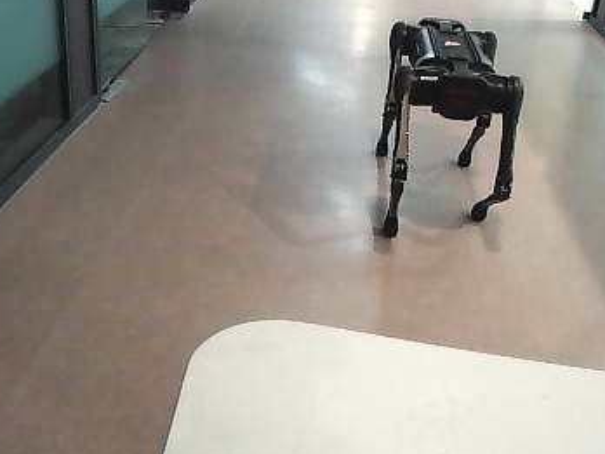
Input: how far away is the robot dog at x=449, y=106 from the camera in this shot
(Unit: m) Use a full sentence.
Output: The range from the camera to the robot dog at x=449, y=106 is 2.03 m.
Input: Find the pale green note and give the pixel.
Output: I can't answer that: there isn't a pale green note in the photo.
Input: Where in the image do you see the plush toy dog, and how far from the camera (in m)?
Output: This photo doesn't show any plush toy dog.
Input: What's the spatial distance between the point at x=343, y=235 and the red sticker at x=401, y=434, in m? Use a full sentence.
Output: I can't find the red sticker in this picture.
